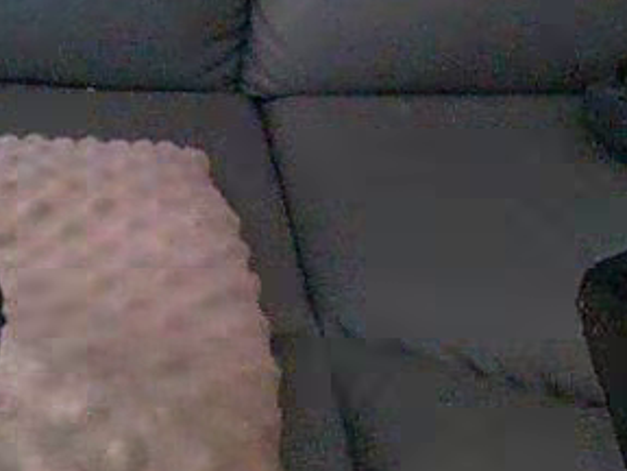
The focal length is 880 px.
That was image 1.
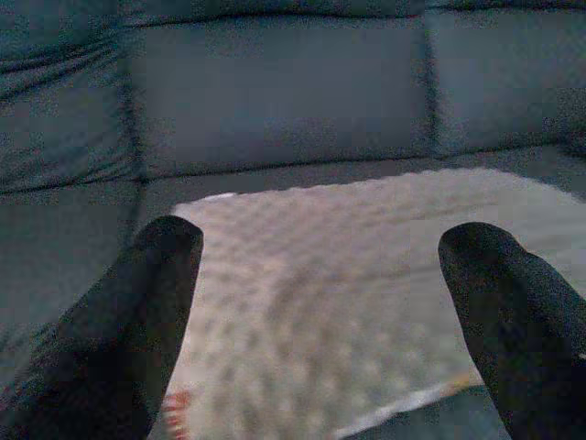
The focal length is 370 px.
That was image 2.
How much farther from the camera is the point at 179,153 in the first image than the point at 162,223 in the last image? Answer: 36.6 cm
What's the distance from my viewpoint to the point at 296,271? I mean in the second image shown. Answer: around 27.2 cm
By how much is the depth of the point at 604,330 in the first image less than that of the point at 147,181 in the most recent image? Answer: 49.6 cm
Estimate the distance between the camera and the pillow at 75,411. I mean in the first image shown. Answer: around 27.9 cm
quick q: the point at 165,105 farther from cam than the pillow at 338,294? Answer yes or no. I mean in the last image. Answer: yes
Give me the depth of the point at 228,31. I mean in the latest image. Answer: around 60.1 cm
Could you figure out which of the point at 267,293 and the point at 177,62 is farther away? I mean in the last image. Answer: the point at 177,62
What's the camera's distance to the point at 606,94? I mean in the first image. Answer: around 63.7 cm
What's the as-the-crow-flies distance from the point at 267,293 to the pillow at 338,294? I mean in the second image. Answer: around 4.8 cm
